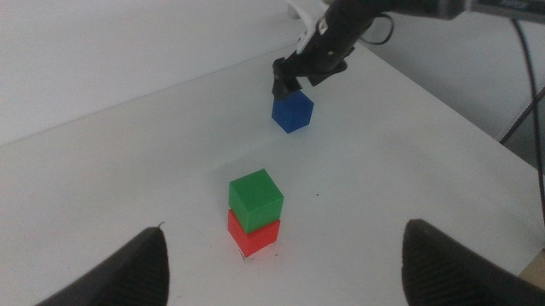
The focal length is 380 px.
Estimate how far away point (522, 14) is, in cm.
33.6
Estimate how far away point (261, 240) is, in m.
0.502
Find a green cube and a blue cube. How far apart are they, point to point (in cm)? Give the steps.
Green cube: at (256, 198), depth ≈ 45.1 cm
Blue cube: at (292, 110), depth ≈ 63.7 cm
Gap across the image ≈ 13.5 cm
Depth gap = 63.7 - 45.1 = 18.6 cm
Distance = √(gap across the image² + depth gap²) = √(13.5² + 18.6²) = 23.0 cm
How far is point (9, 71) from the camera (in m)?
0.540
